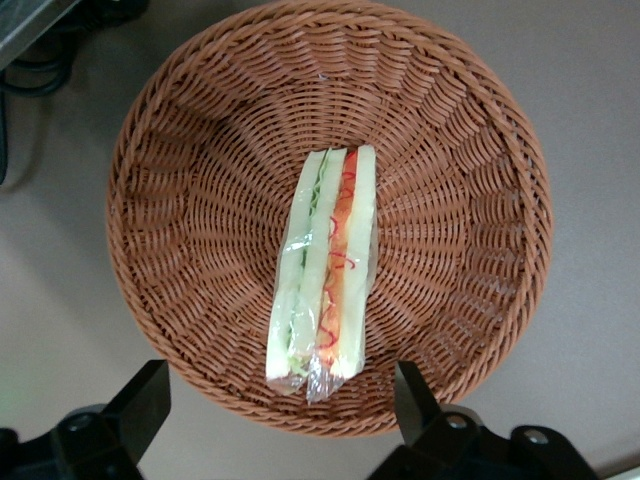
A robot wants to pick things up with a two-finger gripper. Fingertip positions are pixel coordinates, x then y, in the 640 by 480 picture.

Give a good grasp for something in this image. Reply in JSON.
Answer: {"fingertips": [[259, 298], [384, 317]]}

